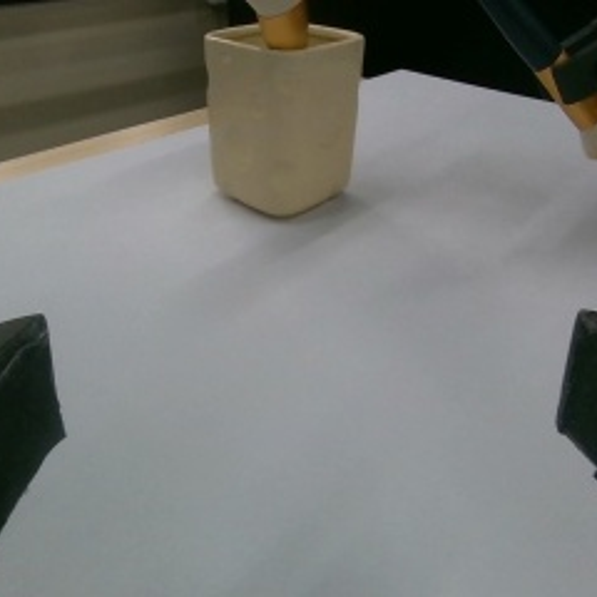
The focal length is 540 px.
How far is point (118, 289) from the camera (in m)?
0.303
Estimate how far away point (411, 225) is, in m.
0.365
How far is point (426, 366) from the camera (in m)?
0.252
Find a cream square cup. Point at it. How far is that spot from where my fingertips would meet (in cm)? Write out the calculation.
Where the fingertips would meet: at (300, 334), depth ≈ 11.4 cm
Cream square cup: at (282, 93), depth ≈ 31.4 cm
Forward = object depth - fingertip depth = 31.4 - 11.4 = 20.0 cm
Right of the fingertips ≈ 0.7 cm
Down from the fingertips ≈ -12.7 cm
Straight-line distance = sqrt(forward^2 + right^2 + down^2) = sqrt(20.0^2 + 0.7^2 + (-12.7)^2) = 23.7 cm
